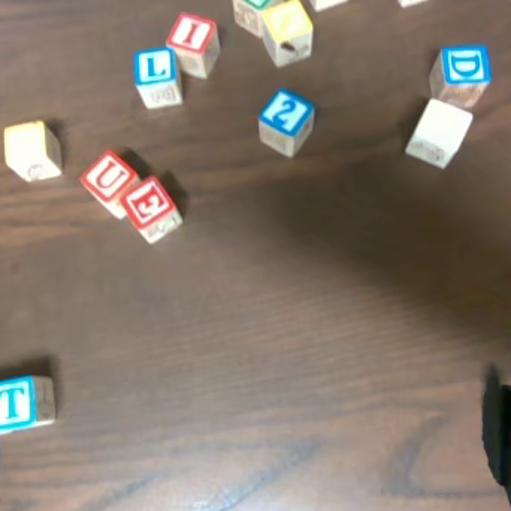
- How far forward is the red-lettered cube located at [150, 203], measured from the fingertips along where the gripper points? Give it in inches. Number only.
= 10
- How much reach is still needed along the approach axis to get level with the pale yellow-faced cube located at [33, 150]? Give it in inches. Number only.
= 11
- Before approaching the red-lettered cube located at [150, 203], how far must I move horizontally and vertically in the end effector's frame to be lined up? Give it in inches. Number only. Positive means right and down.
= -2, 1
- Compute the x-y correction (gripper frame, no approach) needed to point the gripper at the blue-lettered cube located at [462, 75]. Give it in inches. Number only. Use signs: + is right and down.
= 6, -2
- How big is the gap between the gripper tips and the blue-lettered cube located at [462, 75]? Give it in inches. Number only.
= 13
